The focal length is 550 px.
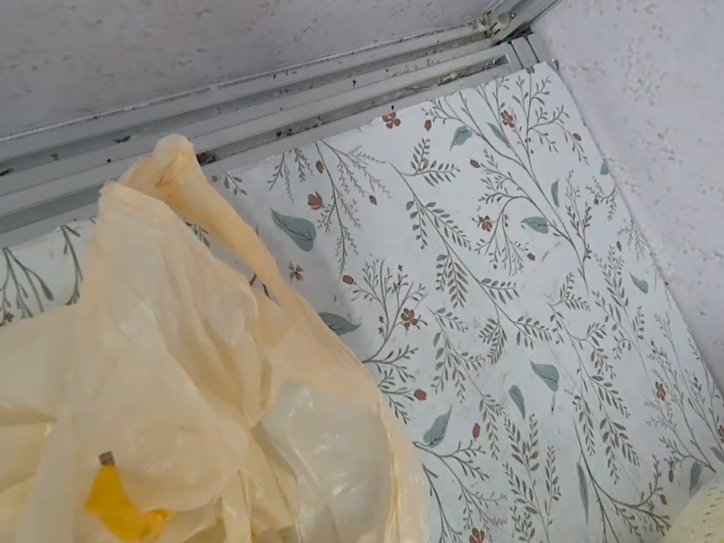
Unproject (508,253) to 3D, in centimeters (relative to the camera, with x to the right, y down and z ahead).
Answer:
(11.0, -1.3, 43.5)

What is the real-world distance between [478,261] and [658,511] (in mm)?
230

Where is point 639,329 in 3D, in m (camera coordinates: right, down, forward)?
(0.236, 0.047, 0.495)

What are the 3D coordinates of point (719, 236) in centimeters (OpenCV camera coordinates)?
(32.2, -3.0, 52.7)

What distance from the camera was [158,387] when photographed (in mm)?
180

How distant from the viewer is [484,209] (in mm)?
433

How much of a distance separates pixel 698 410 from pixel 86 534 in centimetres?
51.1

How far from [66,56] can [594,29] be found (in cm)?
45.8

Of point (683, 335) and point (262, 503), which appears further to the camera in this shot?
point (683, 335)

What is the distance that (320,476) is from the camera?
243 mm

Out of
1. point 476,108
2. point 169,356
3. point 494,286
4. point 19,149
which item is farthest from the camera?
point 476,108

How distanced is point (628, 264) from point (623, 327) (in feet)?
0.201

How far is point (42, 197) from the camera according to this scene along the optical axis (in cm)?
28.1

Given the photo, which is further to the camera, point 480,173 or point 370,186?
point 480,173

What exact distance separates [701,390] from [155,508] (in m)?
0.502

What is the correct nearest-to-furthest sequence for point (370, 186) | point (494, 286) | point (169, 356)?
point (169, 356) < point (370, 186) < point (494, 286)

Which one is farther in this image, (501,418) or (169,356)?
(501,418)

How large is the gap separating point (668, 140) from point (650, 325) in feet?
0.522

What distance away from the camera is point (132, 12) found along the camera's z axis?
277mm

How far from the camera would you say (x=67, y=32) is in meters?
0.263

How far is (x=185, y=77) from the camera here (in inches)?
14.01

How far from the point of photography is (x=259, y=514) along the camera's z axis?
0.239 meters

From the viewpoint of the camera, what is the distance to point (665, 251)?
1.846 feet
